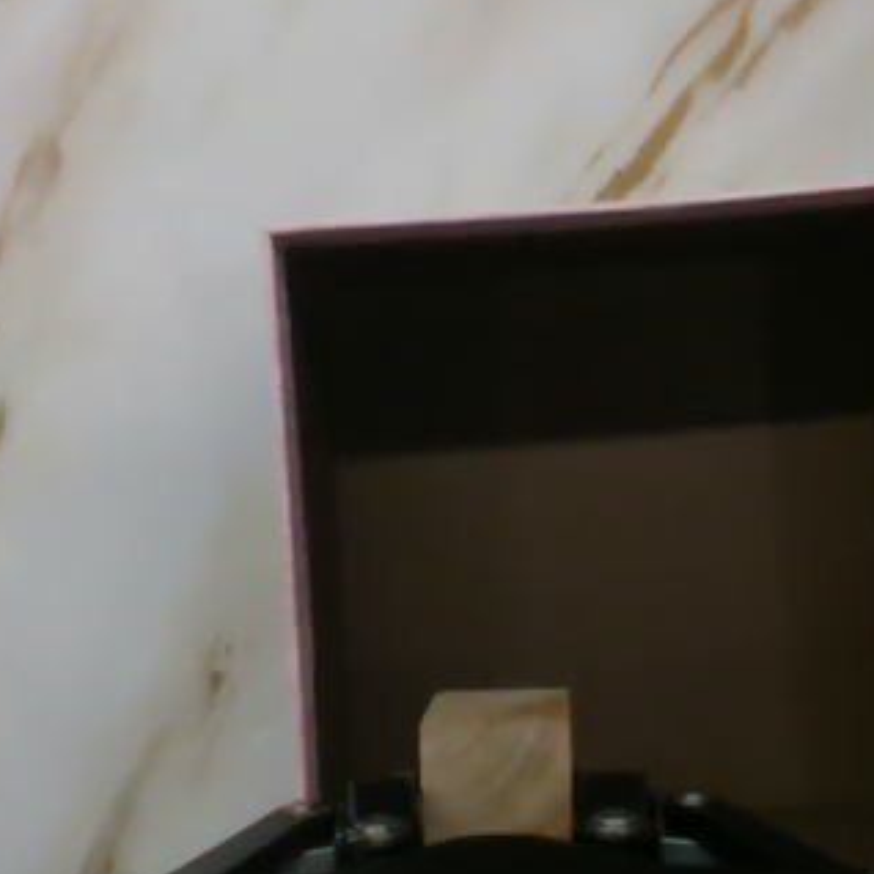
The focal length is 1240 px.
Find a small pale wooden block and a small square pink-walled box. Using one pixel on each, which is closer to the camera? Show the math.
Small pale wooden block: pixel (496, 735), depth ≈ 14.6 cm
Small square pink-walled box: pixel (636, 410), depth ≈ 31.7 cm
Compare the depths: 14.6 < 31.7
Closer to the camera: small pale wooden block
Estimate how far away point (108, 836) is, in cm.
31.3
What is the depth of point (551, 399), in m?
0.32
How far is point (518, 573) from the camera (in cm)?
31.5
